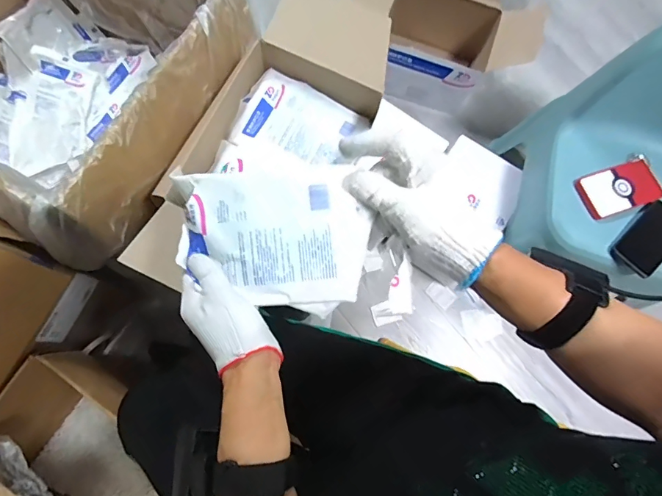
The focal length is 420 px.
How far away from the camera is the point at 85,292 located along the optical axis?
799 mm

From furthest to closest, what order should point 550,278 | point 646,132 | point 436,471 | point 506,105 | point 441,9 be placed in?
point 506,105 → point 441,9 → point 646,132 → point 436,471 → point 550,278

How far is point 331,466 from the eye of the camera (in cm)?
48.6

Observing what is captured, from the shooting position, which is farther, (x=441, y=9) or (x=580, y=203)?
(x=441, y=9)

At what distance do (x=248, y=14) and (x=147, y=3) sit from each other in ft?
0.942

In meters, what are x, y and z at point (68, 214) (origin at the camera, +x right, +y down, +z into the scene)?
(-0.323, -0.040, 0.496)

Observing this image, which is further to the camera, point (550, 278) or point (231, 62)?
point (231, 62)

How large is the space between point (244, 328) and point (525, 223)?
2.492 ft

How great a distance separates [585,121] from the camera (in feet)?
2.920

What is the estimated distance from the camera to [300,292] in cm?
37.9

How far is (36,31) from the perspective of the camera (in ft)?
2.927

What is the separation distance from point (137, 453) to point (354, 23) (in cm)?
66.3

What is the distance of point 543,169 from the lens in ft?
3.069

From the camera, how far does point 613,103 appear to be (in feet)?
2.866

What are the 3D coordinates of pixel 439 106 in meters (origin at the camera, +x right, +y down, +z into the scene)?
(0.312, -0.410, 1.274)

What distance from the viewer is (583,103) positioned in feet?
2.878

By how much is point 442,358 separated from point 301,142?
2.341 feet

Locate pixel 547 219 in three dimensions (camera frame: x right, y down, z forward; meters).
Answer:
(0.425, -0.055, 0.871)

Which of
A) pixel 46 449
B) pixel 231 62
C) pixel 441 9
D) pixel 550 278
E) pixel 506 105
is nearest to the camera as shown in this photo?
pixel 550 278

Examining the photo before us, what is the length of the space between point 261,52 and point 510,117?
3.222ft

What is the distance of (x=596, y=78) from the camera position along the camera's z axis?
2.913 feet

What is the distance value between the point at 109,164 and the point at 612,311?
55.7cm

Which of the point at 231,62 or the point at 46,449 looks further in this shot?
the point at 46,449
